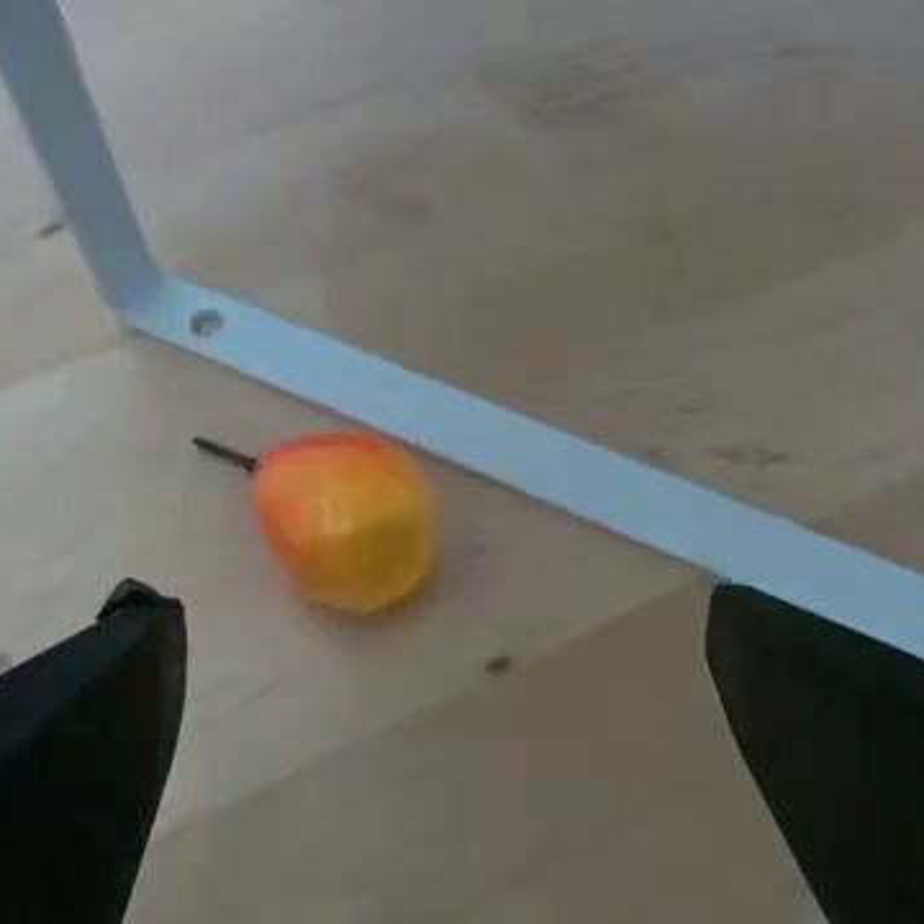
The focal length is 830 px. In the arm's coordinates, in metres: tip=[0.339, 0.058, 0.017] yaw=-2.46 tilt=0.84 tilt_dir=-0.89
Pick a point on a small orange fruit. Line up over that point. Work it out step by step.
Small orange fruit: at (342, 522)
Where the gripper would land: (429, 680)
Gap right in the image ≈ -0.014 m
Gap up in the image ≈ 0.019 m
Image right, in the arm's axes = (cos(yaw), sin(yaw)) = (cos(-2.46), sin(-2.46)) = (-0.777, -0.630)
Image up, in the arm's axes = (-sin(yaw), cos(yaw)) = (0.630, -0.777)
Move = gap right · image right + gap up · image up = -0.014 · (-0.777, -0.630) + 0.019 · (0.630, -0.777) = (0.023, -0.006) m
Goal = tip + move = (0.339, 0.058) + (0.023, -0.006) = (0.362, 0.052) m
Length of the move = √(0.023² + (-0.006)²) = 0.024 m
Lined up to begin with (within 0.02 m)? 0.024 ≥ 0.02, so no
